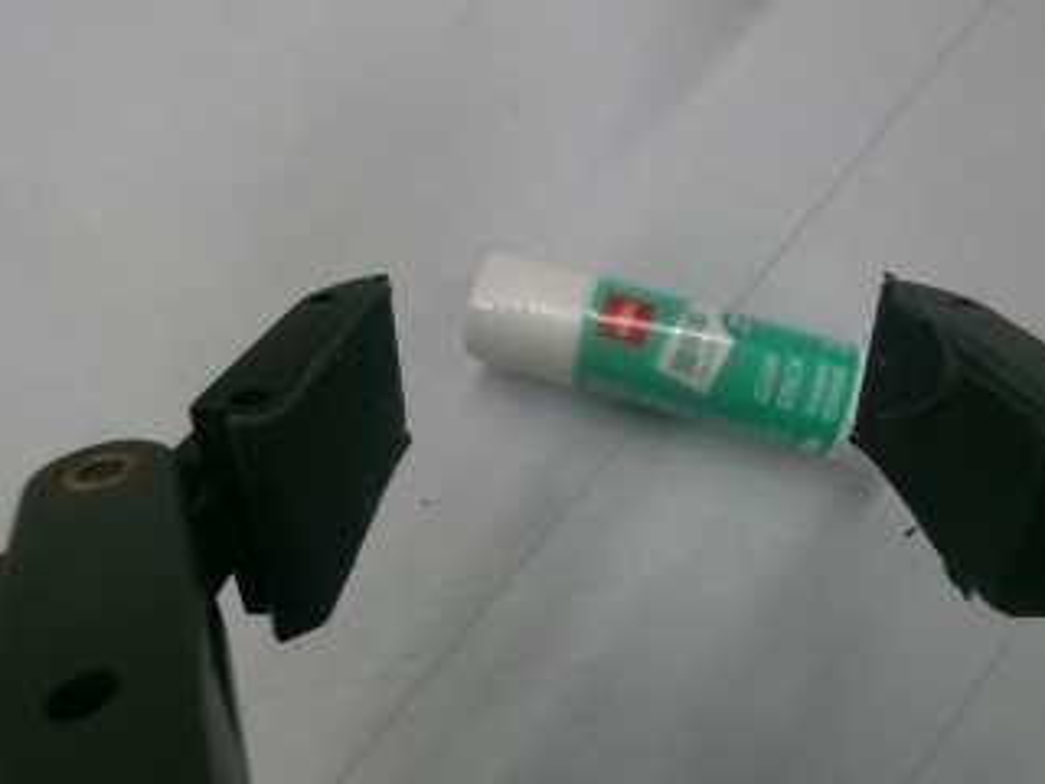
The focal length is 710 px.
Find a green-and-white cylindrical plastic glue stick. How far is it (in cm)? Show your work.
Pixel: (573, 328)
Endpoints: (648, 406), (676, 299)
Apparent size = √((676 − 648)² + (406 − 299)²) = 111 px
True size ≈ 2.3 cm
Depth = focal length × true size / apparent size = 710 × 2.3 / 111 = 14.7 cm
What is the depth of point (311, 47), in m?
0.20
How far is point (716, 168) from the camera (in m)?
0.18
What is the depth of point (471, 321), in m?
0.15
